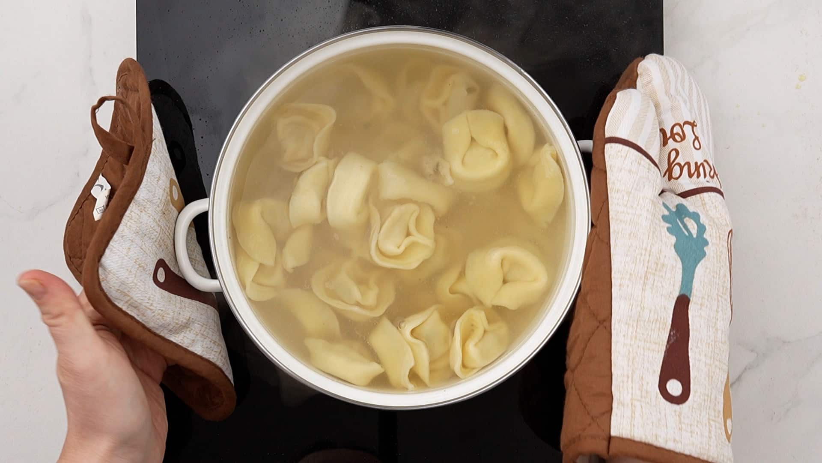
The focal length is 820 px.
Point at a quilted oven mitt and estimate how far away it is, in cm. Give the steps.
Position in the image: (653, 283)
Edges: (649, 461), (659, 58)
Size in the image = sqrt((659 - 649)**2 + (461 - 58)**2) = 403 px
Physical size ~ 21.6 cm
Distance = focal length * physical size / size in the image = 820 * 21.6 / 403 = 44.0 cm
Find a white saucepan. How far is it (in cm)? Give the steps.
Position in the image: (224, 224)
Edges: (175, 231), (589, 208)
Size in the image = sqrt((589 - 175)**2 + (231 - 208)**2) = 415 px
Physical size ~ 22.4 cm
Distance = focal length * physical size / size in the image = 820 * 22.4 / 415 = 44.3 cm
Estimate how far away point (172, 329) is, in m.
0.447
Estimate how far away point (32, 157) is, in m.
0.542
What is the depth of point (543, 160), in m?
0.457
